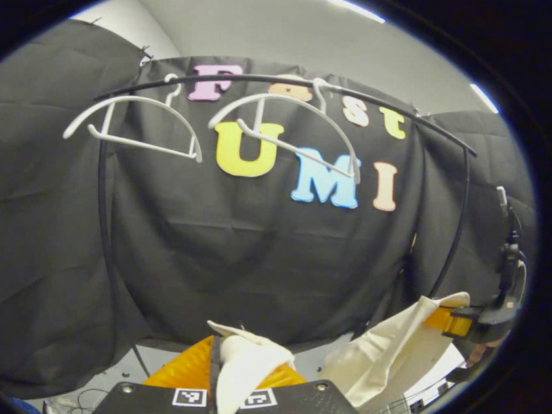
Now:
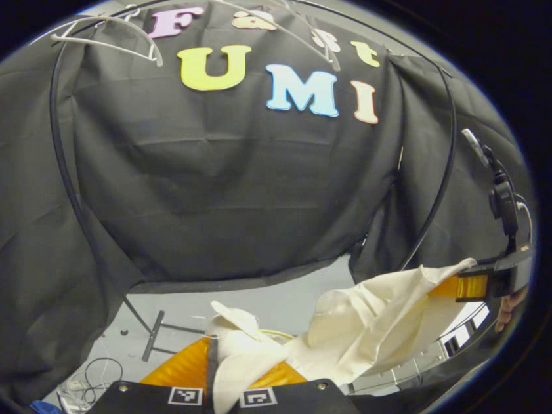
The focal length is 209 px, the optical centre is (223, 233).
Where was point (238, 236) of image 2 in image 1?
[249, 314]
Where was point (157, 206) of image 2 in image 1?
[179, 278]
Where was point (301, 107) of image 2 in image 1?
[323, 198]
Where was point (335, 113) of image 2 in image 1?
[354, 204]
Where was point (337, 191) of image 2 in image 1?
[347, 279]
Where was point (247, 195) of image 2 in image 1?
[262, 280]
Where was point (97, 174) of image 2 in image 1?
[129, 238]
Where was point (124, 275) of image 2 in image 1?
[136, 329]
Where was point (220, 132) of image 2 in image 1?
[245, 221]
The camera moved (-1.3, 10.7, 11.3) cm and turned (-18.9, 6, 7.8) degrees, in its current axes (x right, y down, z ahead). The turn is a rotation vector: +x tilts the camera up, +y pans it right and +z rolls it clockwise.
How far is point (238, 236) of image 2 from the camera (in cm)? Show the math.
In image 1: (249, 314)
Lens distortion: too large to triangulate
Depth ≈ 115.5 cm
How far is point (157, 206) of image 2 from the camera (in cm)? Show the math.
In image 1: (179, 278)
Lens distortion: too large to triangulate
Depth ≈ 102.9 cm
